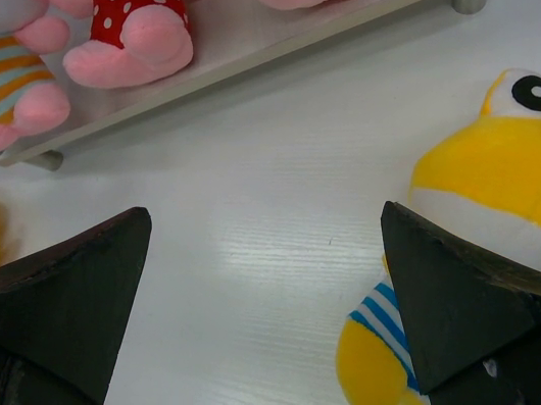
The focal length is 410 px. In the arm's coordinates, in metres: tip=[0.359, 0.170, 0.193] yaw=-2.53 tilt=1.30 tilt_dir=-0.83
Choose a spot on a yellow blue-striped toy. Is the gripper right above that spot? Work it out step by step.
Yellow blue-striped toy: pixel (522, 171)
Where the gripper would land: (371, 270)
Offset right in the image ~ 0.096 m
Offset up in the image ~ 0.029 m
Image right, in the arm's axes = (cos(yaw), sin(yaw)) = (cos(-2.53), sin(-2.53)) = (-0.819, -0.574)
Image up, in the arm's axes = (-sin(yaw), cos(yaw)) = (0.574, -0.819)
Move = offset right * image right + offset up * image up = 0.096 * (-0.819, -0.574) + 0.029 * (0.574, -0.819) = (-0.062, -0.079) m
Goal = tip + move = (0.359, 0.170) + (-0.062, -0.079) = (0.297, 0.091) m
Distance to move = sqrt((-0.062)**2 + (-0.079)**2) = 0.100 m
Lined up (within 0.02 m)? 0.100 >= 0.02, so no
